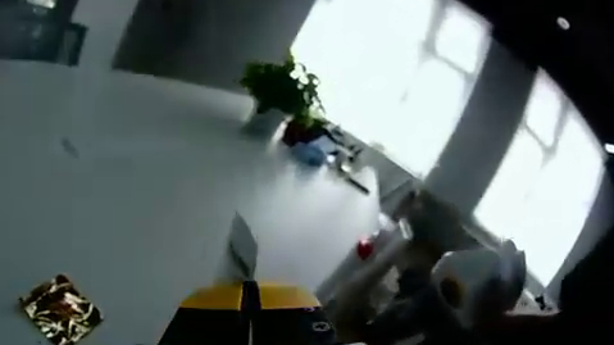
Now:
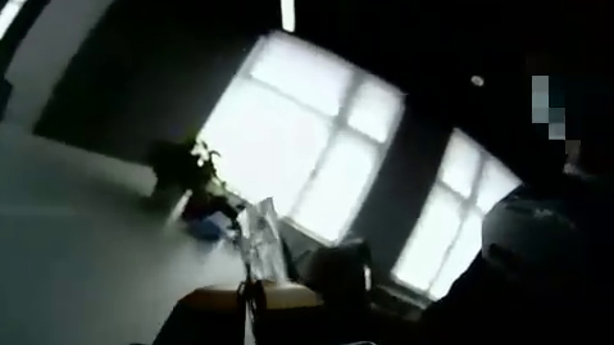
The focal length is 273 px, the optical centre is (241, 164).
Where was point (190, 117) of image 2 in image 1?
[276, 42]
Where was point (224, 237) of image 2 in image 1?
[327, 163]
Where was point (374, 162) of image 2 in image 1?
[463, 92]
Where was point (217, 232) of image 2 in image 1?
[320, 157]
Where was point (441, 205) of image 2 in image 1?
[525, 147]
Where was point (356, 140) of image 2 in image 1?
[445, 67]
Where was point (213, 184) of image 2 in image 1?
[315, 108]
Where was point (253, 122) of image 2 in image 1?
[340, 45]
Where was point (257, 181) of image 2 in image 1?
[347, 105]
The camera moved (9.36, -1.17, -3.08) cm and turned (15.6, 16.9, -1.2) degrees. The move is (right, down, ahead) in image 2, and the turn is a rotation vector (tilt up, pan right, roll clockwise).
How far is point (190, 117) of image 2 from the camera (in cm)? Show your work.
Same point in image 1: (276, 42)
Lens distortion: too large to triangulate
Depth ≈ 260.6 cm
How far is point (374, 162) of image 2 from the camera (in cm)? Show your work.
Same point in image 1: (463, 92)
Lens distortion: too large to triangulate
Depth ≈ 238.8 cm
